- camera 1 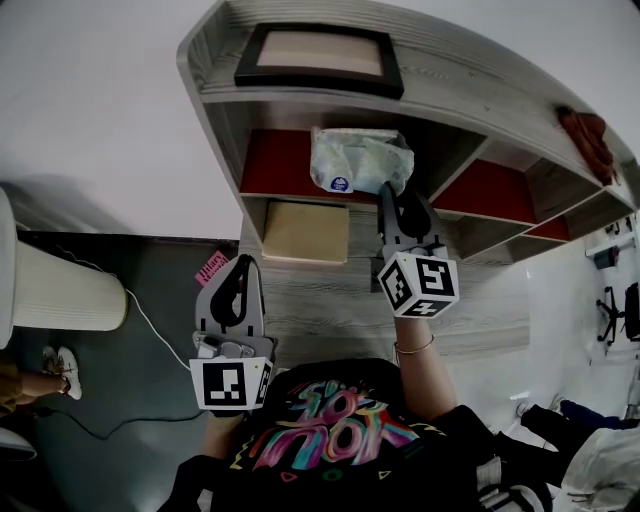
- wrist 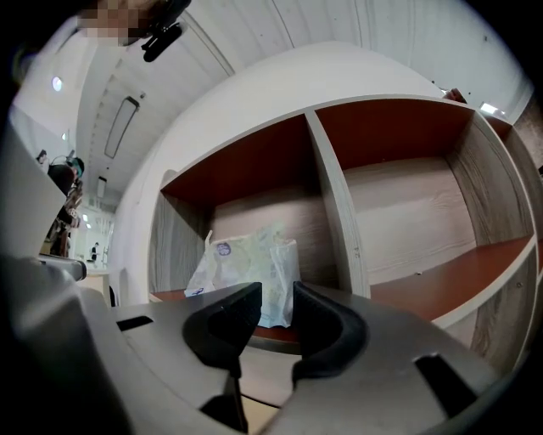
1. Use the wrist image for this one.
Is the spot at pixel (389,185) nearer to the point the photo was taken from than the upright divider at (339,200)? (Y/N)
N
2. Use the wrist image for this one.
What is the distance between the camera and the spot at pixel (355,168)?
Somewhere near 20.7 cm.
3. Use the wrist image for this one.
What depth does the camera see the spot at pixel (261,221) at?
Close to 25.6 cm.
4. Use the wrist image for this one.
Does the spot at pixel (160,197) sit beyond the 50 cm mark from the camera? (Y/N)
N
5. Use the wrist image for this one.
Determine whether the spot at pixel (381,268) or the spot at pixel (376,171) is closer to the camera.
The spot at pixel (381,268), by the look of it.
